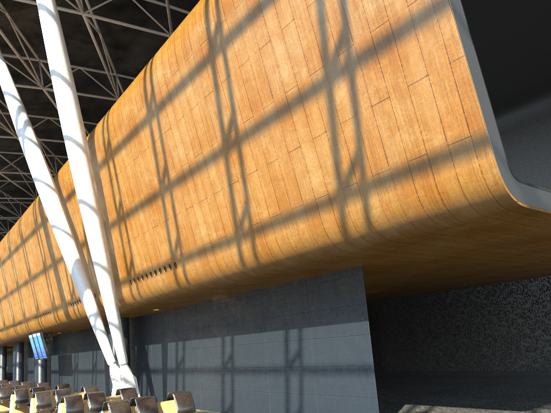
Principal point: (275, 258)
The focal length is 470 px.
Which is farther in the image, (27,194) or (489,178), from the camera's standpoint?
(27,194)

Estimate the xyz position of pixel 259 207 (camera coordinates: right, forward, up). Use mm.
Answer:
(-290, 8369, 894)

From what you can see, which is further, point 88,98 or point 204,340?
point 88,98

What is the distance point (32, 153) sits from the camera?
15394 mm

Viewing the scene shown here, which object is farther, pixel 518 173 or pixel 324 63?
pixel 518 173

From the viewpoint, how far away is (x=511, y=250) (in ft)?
28.6

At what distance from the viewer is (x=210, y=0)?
832 cm

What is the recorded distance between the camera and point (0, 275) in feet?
83.8

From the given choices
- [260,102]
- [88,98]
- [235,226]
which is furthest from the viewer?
[88,98]

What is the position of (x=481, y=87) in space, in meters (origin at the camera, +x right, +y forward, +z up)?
(2.34, 5.37, 1.93)

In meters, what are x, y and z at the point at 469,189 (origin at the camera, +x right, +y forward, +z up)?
(2.26, 5.53, 0.80)

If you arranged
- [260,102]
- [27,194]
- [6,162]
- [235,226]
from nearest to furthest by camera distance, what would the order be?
[260,102], [235,226], [6,162], [27,194]

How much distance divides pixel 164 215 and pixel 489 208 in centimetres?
736

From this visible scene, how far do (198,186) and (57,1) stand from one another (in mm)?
16989

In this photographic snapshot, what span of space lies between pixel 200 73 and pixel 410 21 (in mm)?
4455

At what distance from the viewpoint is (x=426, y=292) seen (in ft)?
56.2

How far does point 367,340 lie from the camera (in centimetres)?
888

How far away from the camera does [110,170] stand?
1263cm

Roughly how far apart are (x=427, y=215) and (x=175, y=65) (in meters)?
6.10

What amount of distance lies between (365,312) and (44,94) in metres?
27.2

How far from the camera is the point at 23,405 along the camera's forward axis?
1590cm

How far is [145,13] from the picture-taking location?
74.5 feet

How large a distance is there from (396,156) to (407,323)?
15764 mm
